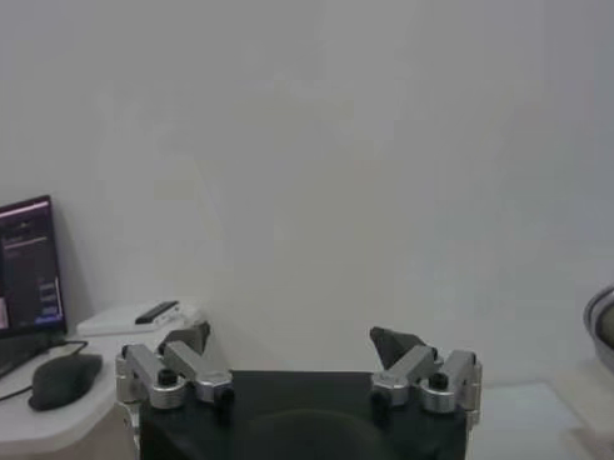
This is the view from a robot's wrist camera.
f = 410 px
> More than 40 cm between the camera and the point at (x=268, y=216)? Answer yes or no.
yes
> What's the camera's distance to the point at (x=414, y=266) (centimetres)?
65.4 cm
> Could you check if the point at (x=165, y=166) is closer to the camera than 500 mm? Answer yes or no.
no
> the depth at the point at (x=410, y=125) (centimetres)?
62.8 cm
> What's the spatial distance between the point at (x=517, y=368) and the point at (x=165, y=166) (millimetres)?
647 mm
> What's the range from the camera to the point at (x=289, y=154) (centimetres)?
65.7 cm
